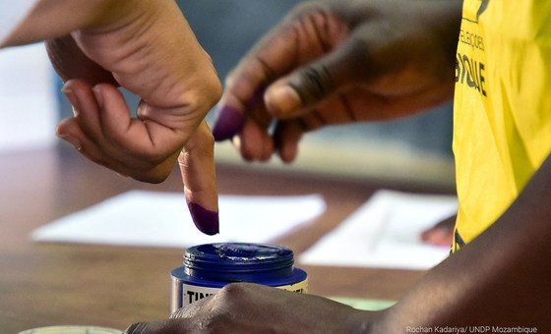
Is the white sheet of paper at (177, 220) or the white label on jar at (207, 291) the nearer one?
the white label on jar
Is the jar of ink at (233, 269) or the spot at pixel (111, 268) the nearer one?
the jar of ink at (233, 269)
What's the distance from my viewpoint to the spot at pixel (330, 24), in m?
About 1.042m.
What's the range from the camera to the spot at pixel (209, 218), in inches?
Depth: 31.3in.
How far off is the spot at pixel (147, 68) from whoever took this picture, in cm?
It's roughly 71.3cm from the lens.
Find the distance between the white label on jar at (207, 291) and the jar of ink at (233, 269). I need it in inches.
Best guess: 0.6in.
